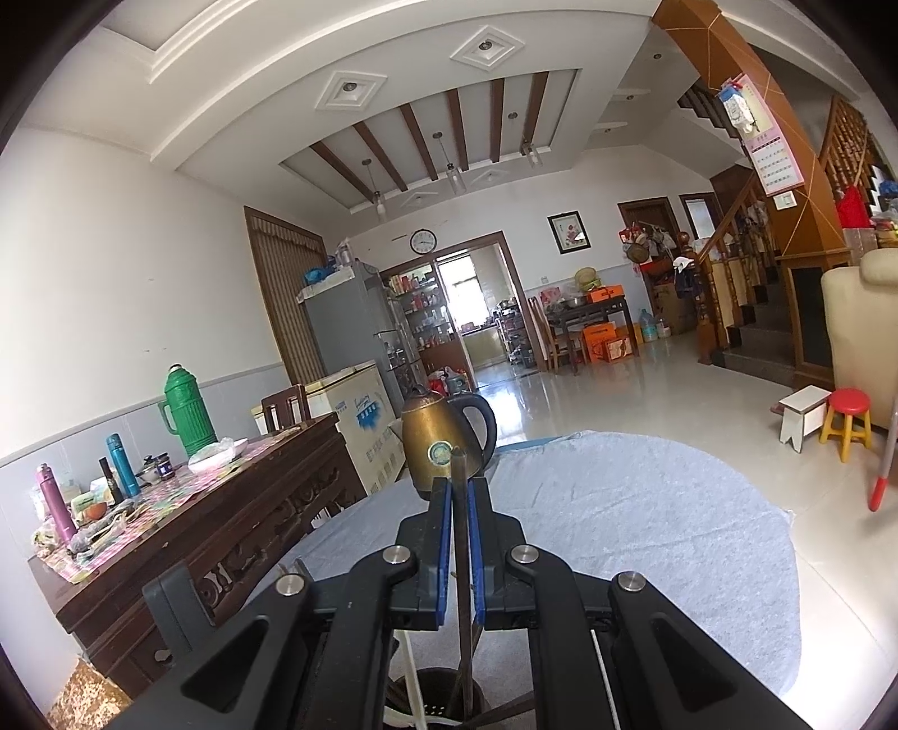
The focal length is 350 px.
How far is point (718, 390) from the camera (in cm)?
195.4
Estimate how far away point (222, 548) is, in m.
0.473
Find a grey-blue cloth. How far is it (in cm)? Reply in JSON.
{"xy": [612, 503], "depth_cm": 46.8}
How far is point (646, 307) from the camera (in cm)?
420.0
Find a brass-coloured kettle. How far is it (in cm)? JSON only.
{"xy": [435, 424], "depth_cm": 67.7}
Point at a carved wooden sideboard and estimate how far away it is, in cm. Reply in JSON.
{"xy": [238, 528], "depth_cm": 53.2}
